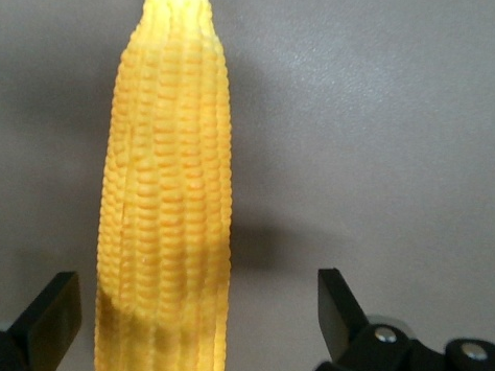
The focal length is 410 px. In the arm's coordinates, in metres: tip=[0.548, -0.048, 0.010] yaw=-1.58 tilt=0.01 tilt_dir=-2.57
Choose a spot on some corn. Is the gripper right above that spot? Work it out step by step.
Corn: at (163, 248)
Spot straight below the gripper: (200, 276)
Offset right in the image ~ -0.008 m
Offset up in the image ~ 0.028 m
Image right, in the arm's axes = (cos(yaw), sin(yaw)) = (cos(-1.58), sin(-1.58)) = (-0.009, -1.000)
Image up, in the arm's axes = (-sin(yaw), cos(yaw)) = (1.000, -0.009)
Move = offset right * image right + offset up * image up = -0.008 * (-0.009, -1.000) + 0.028 * (1.000, -0.009) = (0.028, 0.008) m
Goal = tip + move = (0.548, -0.048) + (0.028, 0.008) = (0.576, -0.040) m
Distance to move = sqrt(0.028**2 + 0.008**2) = 0.029 m
Lined up (within 0.02 m)? 0.029 >= 0.02, so no
